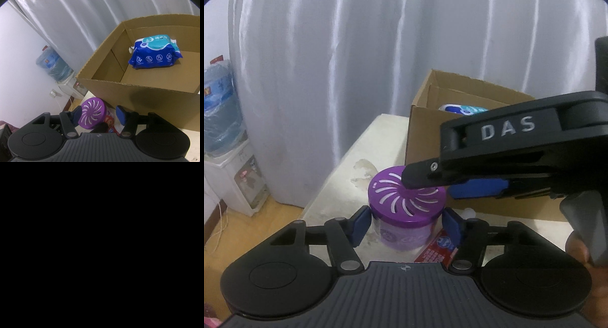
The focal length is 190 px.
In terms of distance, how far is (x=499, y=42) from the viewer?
0.34m

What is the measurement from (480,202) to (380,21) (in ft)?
1.50

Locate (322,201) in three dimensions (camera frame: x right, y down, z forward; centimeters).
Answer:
(-9.6, 4.1, 20.5)

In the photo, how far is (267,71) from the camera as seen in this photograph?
16.06 inches

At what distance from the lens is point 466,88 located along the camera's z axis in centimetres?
32.4

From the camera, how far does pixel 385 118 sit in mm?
392

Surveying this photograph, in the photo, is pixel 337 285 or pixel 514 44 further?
pixel 514 44

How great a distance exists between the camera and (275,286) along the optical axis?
0.04m

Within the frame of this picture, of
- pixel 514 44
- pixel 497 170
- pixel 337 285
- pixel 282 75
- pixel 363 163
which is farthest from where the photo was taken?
pixel 282 75

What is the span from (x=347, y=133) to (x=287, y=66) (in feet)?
0.91

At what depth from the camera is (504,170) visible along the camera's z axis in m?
0.08

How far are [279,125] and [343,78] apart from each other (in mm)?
294

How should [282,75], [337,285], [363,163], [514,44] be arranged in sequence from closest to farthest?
[337,285], [363,163], [514,44], [282,75]

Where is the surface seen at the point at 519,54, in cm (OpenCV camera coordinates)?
(29.6, -29.1, 36.0)

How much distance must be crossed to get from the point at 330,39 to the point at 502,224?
19.79 inches

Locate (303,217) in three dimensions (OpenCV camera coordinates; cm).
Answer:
(-11.3, 5.7, 18.5)

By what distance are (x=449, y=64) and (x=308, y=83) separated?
14.19 inches

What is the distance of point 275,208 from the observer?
81.4cm

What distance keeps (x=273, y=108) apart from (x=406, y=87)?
0.43 meters

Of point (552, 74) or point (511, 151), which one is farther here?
point (552, 74)

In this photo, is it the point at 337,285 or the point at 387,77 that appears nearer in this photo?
the point at 337,285

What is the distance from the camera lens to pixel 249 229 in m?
0.69

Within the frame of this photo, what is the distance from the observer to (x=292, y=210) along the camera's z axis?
0.82m
